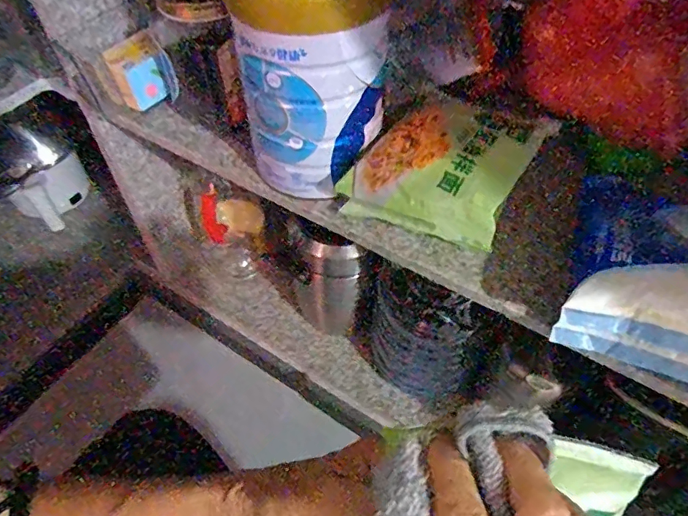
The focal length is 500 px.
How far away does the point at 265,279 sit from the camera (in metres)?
0.824

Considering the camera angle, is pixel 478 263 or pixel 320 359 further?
pixel 320 359

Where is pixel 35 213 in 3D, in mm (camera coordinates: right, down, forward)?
(-565, -82, 887)

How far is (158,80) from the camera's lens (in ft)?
1.785

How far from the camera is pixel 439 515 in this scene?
196 millimetres

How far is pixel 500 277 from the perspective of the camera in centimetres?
41.5

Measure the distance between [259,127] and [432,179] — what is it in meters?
0.159

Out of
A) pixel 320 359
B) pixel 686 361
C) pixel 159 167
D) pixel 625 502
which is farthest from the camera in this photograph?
pixel 320 359

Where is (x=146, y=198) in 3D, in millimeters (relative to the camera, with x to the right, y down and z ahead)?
(-287, -87, 709)

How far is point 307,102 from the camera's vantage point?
39.1cm

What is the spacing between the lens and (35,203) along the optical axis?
0.870 m

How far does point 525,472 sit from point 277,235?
0.648 metres

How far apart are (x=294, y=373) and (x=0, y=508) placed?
492mm

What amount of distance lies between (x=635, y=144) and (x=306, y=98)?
0.285 metres

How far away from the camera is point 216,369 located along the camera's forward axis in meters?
0.904

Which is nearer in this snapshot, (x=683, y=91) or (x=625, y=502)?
(x=625, y=502)

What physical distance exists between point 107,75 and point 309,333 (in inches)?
18.10

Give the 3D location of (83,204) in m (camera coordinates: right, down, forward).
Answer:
(-0.521, -0.107, 0.970)

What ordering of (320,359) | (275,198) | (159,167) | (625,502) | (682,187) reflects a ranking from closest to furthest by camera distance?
1. (625,502)
2. (682,187)
3. (275,198)
4. (159,167)
5. (320,359)

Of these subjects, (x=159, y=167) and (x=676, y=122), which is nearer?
(x=676, y=122)

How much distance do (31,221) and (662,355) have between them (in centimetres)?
97.5

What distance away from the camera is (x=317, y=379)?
743mm

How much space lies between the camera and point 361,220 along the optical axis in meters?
0.451
